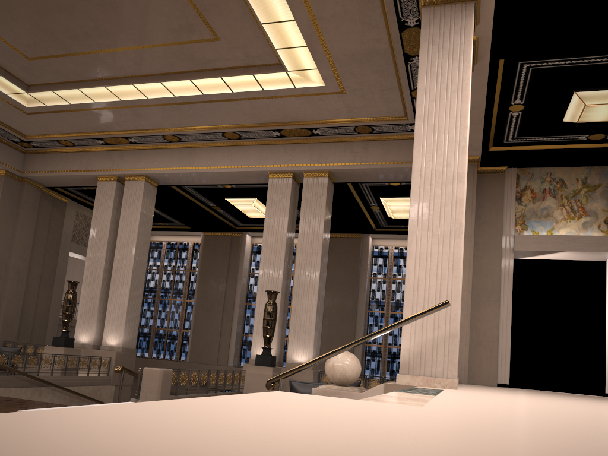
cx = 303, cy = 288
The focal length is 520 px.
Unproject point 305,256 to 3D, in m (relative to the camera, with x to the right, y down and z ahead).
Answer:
(0.04, -0.84, 14.12)

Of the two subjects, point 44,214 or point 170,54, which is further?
point 44,214

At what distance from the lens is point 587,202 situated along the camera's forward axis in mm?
12373

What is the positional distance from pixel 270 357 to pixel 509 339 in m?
5.66

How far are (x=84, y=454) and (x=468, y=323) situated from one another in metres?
11.9

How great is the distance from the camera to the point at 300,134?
46.6ft

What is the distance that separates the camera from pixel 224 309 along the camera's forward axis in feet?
72.1

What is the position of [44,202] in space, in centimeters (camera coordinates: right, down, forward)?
(-908, -301, 1833)

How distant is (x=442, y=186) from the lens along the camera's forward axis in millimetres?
6846

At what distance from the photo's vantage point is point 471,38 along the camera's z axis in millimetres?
7057

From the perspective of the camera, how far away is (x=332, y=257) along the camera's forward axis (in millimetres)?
20935

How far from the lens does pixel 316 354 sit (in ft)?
45.9

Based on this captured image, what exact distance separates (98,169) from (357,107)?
861cm

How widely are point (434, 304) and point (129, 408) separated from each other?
564cm

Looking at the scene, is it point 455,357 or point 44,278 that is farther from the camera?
point 44,278

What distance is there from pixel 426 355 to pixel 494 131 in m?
7.05

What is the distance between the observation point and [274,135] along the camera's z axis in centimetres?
1443

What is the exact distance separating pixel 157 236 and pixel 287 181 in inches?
451

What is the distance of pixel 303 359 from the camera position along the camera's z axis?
1368 cm

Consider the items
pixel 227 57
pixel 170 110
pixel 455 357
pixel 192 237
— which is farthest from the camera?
pixel 192 237

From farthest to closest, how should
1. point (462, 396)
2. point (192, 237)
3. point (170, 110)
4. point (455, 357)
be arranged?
point (192, 237)
point (170, 110)
point (455, 357)
point (462, 396)

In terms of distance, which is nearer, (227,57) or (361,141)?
(227,57)

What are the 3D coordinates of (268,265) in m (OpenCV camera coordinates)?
(-0.97, -0.61, 14.38)
